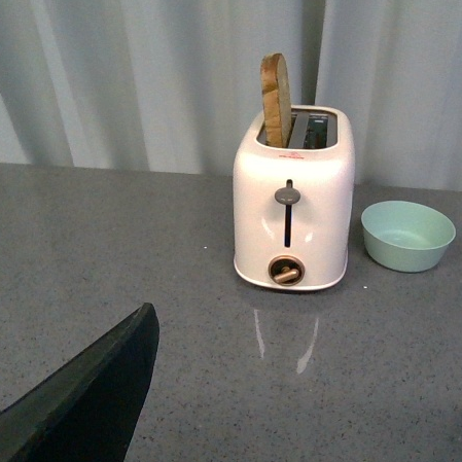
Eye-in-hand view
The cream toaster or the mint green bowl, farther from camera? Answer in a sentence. Between the cream toaster and the mint green bowl, the object deeper in the scene is the mint green bowl.
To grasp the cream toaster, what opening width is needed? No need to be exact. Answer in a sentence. The real-world width of the cream toaster is close to 0.12 m.
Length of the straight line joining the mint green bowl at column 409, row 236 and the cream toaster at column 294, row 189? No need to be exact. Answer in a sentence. Measured point to point, the mint green bowl at column 409, row 236 and the cream toaster at column 294, row 189 are 0.27 m apart.
